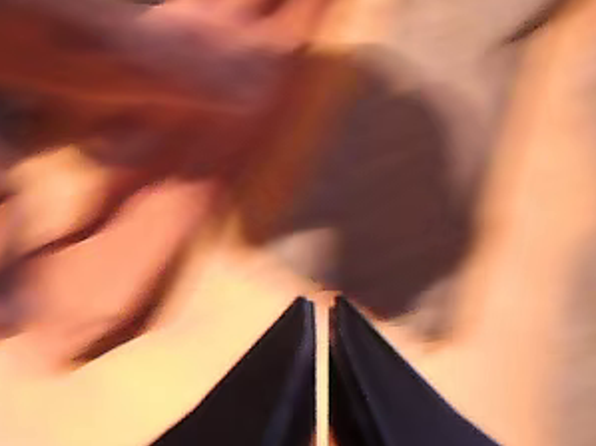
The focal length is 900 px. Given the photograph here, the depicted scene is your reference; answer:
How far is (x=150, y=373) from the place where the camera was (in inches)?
16.27

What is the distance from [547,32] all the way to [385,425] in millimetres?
320

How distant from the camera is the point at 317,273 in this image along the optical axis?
1.286ft

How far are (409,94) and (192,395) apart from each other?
16.2 cm

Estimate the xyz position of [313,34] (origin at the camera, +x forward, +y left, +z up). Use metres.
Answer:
(0.415, -0.007, 0.088)

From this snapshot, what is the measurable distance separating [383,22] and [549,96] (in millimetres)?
80

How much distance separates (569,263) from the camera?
35.8cm

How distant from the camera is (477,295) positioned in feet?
1.230

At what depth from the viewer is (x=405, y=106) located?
38.6cm

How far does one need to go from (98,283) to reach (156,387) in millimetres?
53

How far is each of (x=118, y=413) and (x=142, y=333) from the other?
0.036 m

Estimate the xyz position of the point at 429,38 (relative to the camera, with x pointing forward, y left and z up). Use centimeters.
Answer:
(38.0, -5.6, 7.9)

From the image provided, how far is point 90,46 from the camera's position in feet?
0.688

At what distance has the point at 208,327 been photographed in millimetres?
409

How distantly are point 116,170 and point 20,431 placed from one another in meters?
0.127

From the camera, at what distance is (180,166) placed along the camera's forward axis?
16.38 inches

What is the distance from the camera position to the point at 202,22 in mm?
403

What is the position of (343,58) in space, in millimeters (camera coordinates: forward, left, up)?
(408, -21, 75)
